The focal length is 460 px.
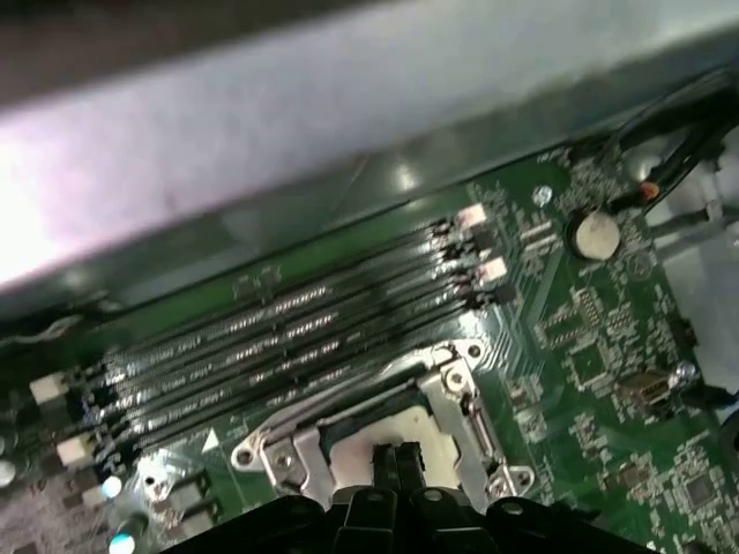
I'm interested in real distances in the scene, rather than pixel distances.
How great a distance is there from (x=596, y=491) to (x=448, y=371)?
0.283ft

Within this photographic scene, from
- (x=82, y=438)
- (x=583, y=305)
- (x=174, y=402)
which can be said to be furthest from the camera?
(x=583, y=305)

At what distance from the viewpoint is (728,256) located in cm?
22.1

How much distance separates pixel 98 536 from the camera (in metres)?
0.153

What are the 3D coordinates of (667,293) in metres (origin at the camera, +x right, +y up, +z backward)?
(0.132, -0.005, -0.199)

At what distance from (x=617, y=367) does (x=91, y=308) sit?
201 mm

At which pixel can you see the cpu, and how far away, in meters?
(359, 441), 0.164 meters

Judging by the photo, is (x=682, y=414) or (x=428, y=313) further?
(x=682, y=414)

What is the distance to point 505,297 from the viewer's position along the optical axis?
166 millimetres

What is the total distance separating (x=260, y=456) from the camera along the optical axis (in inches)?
6.35

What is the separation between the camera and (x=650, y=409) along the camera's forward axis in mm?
192

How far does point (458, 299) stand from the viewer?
17.7 cm

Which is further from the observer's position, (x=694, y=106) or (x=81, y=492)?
(x=694, y=106)

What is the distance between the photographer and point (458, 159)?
5.12 inches

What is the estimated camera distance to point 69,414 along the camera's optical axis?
0.138m

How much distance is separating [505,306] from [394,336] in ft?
0.156

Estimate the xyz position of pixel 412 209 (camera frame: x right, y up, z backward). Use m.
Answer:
(0.017, 0.028, -0.175)

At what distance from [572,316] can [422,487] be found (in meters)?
0.105
